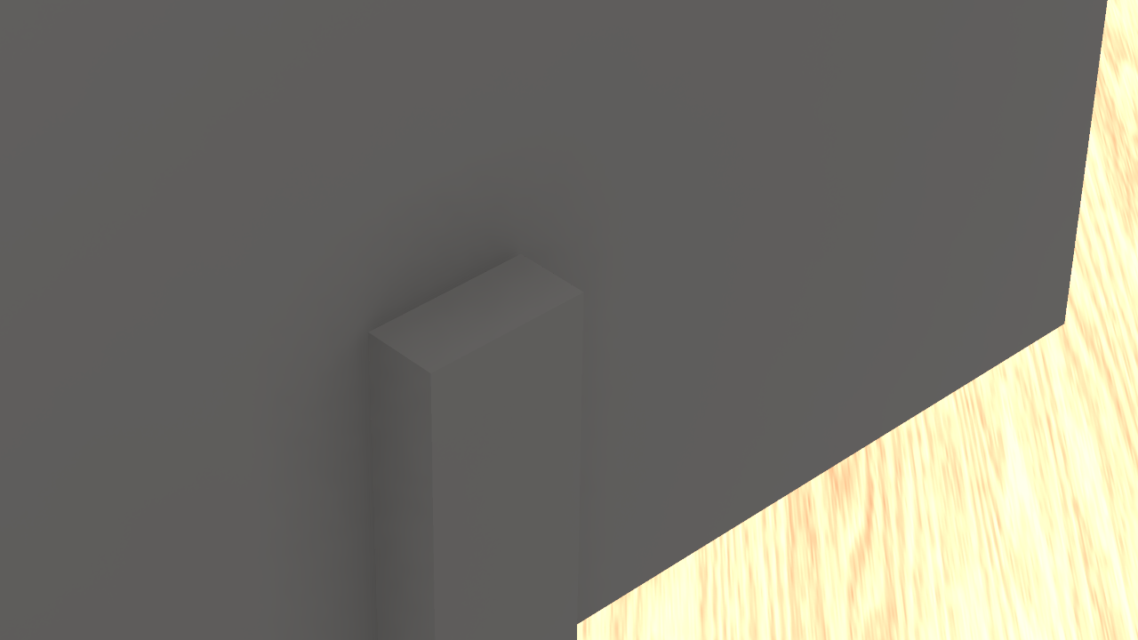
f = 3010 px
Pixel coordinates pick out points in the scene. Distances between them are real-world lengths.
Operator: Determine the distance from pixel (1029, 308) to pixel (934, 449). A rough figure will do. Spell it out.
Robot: Eighteen centimetres
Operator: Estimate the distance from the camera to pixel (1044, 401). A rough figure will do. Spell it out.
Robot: One hundred twenty-five centimetres
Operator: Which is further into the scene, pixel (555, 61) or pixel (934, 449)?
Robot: Pixel (934, 449)
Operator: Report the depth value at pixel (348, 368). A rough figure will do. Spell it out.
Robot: Eighty centimetres
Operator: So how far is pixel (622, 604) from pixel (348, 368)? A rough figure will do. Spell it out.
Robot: Thirty-six centimetres
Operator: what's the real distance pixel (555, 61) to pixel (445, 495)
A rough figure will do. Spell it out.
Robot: Twelve centimetres
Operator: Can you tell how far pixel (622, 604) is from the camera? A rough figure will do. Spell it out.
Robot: One hundred fourteen centimetres
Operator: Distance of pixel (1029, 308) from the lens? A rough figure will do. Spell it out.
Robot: One hundred four centimetres
